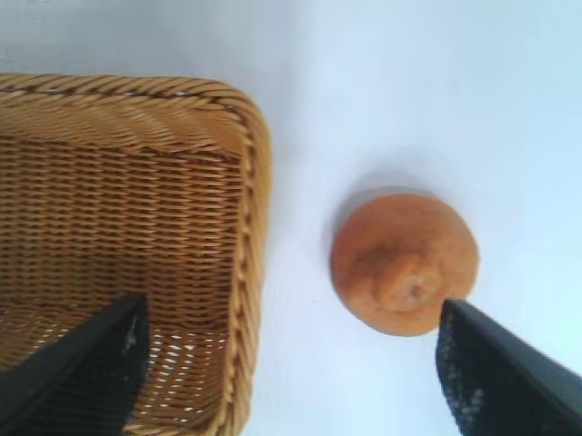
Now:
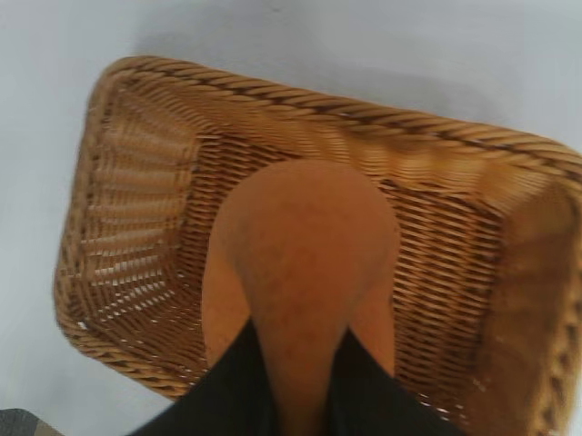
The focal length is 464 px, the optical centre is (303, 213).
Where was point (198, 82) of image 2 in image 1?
out of view
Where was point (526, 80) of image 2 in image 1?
[238, 34]
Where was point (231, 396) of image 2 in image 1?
on the gripper
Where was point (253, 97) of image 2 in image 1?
out of view
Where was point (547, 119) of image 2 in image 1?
[261, 67]
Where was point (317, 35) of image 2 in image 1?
out of view
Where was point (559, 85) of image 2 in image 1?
[264, 35]
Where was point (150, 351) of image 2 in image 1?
out of view
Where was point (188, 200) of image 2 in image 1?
out of view
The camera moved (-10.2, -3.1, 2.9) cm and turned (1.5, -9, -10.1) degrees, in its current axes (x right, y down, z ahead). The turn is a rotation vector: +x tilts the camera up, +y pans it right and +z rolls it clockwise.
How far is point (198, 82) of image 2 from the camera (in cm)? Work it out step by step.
In image 1: out of view, so can't triangulate
Depth: about 25.6 cm
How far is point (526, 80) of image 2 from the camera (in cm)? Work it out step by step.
In image 1: (238, 34)
Lens distortion: small
Without the rotation = (238, 34) rotated by (-1.5, 9, 10.1) degrees = (342, 46)
Disparity in x = 342 - 526 = -184 px
Pixels from centre = 342 - 303 = 39 px
Depth = (focal length * move right - pixels from centre * move ahead) / disparity = (464 * (-10.2) - 39 * 2.9) / (-184) = (-4732.8 - 113.1) / (-184) = -4845.9 / (-184) = 26.3 cm
